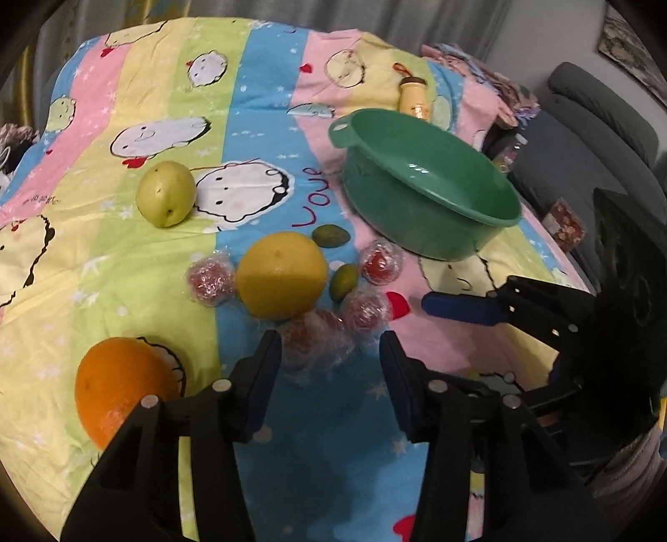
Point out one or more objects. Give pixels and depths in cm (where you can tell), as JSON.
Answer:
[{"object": "empty green basin", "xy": [430, 184]}, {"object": "small yellow bottle", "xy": [414, 98], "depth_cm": 43.7}, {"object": "large yellow citrus", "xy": [282, 275], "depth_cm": 13.6}, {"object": "grey sofa", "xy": [592, 138]}, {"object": "green pear", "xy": [166, 193], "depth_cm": 15.8}]

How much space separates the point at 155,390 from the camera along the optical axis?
3.29 inches

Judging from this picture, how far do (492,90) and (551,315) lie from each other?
0.780m

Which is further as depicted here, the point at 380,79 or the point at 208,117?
the point at 380,79

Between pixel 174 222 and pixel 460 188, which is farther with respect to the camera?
pixel 460 188

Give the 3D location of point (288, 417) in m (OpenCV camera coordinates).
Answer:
(-0.026, 0.080, 0.123)

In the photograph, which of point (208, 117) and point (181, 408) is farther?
point (208, 117)

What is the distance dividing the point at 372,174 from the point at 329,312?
0.117 metres

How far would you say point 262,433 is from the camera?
0.114 metres

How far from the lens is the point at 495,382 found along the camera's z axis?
6.35 inches

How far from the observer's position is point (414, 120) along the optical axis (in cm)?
28.0

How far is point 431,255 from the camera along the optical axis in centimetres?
22.2

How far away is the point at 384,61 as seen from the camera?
16.74 inches

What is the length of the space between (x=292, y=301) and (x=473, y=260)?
212 mm

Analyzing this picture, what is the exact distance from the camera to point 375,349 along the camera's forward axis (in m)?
0.164

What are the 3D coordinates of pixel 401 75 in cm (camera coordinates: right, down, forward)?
(15.4, -45.7, 44.7)

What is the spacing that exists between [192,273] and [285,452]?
0.383 feet

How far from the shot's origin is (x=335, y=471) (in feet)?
0.351
